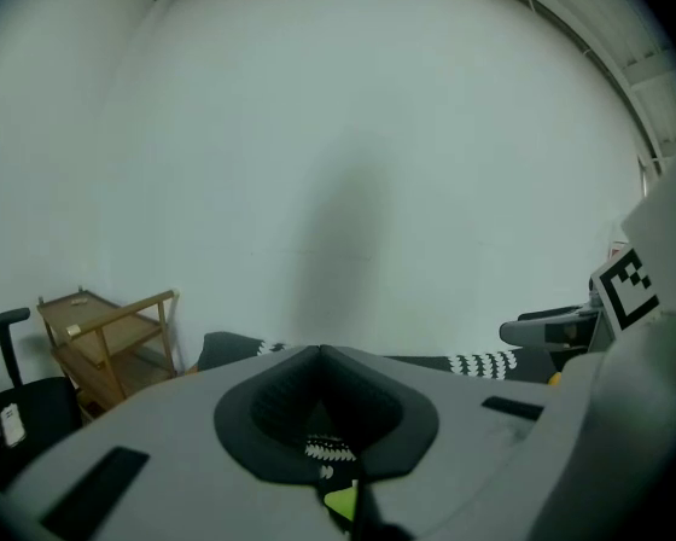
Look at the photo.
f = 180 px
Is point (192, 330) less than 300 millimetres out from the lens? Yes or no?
No.
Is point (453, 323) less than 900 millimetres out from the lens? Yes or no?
Yes.
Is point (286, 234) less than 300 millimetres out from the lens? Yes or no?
No.
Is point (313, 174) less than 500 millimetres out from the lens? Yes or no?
Yes.
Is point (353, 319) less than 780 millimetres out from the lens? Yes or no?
Yes.
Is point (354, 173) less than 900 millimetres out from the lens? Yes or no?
Yes.
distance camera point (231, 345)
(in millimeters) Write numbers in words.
Four hundred ninety-five millimetres.
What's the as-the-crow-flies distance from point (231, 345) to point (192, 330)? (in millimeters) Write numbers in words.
Two hundred eleven millimetres.
